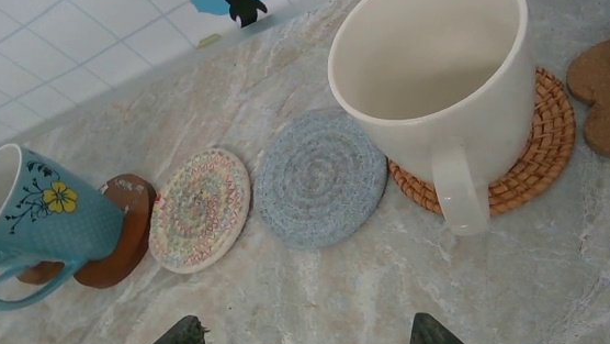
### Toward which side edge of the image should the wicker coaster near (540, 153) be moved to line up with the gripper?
left

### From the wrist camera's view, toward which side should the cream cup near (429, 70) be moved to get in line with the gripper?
left

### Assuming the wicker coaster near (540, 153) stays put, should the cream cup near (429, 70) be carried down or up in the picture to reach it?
down

